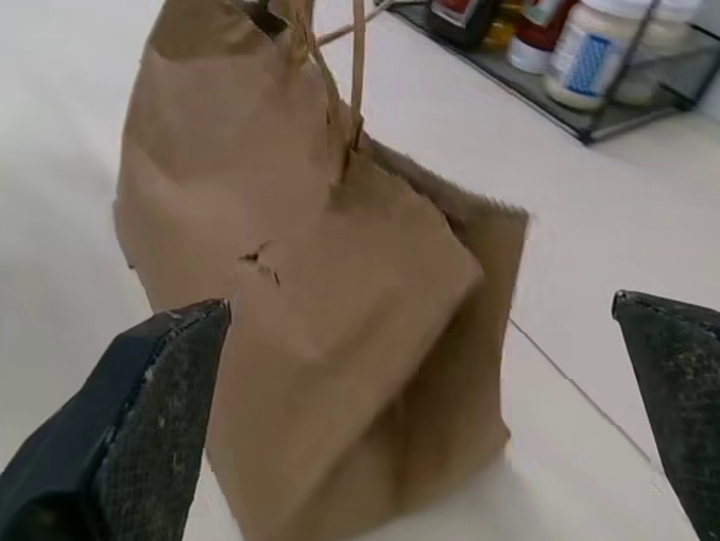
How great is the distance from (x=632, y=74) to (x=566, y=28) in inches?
2.81

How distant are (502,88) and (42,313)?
429 millimetres

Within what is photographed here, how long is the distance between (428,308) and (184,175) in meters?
0.143

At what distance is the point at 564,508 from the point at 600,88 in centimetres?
38.6

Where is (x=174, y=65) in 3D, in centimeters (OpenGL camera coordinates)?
(-8.6, 9.5, -26.1)

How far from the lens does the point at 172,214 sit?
0.245 metres

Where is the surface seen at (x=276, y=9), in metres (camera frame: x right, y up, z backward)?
(-0.036, 0.115, -0.248)

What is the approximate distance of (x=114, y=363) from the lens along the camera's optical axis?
73 millimetres

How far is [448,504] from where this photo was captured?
0.223 metres

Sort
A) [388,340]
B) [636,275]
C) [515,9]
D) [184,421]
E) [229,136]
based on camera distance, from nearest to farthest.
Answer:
[184,421]
[388,340]
[229,136]
[636,275]
[515,9]

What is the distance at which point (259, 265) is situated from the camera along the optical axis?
0.203 m

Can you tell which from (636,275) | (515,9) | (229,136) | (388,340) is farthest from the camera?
(515,9)

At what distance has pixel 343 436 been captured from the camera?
17.3cm

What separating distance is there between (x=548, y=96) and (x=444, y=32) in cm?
12.4

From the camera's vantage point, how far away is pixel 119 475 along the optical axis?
0.063 metres

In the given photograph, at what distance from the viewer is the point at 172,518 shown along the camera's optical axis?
3.02 inches

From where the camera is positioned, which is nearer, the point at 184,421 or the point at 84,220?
the point at 184,421

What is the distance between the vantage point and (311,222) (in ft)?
0.638

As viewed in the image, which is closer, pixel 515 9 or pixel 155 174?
pixel 155 174

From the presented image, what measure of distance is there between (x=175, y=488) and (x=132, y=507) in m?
0.013

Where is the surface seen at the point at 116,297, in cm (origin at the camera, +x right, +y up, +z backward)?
(-11.4, -1.2, -26.8)

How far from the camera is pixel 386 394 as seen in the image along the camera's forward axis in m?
0.164

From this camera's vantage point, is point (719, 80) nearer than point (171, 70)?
No
